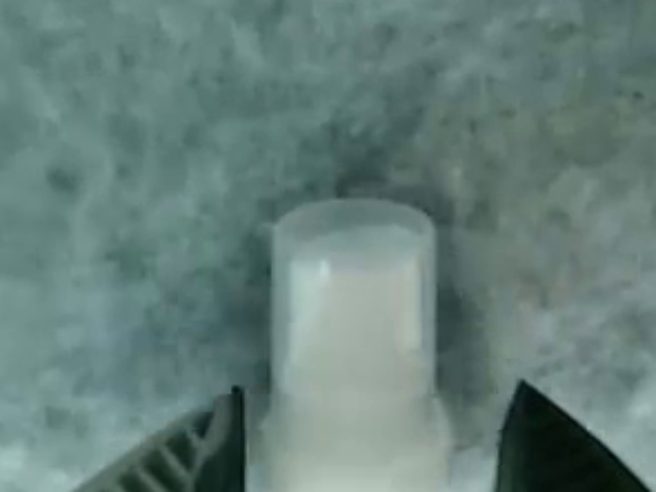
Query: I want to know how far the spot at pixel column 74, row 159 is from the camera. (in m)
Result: Looks like 0.116m.
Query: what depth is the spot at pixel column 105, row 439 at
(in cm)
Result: Estimated at 13.1cm.
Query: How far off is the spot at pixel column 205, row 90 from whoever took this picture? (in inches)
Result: Roughly 4.6in from the viewpoint.
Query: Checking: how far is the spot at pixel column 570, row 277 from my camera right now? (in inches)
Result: Somewhere near 5.3in.
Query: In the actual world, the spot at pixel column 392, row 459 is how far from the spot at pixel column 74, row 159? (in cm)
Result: I'd say 5.0cm.
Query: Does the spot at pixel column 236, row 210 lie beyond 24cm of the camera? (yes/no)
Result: no
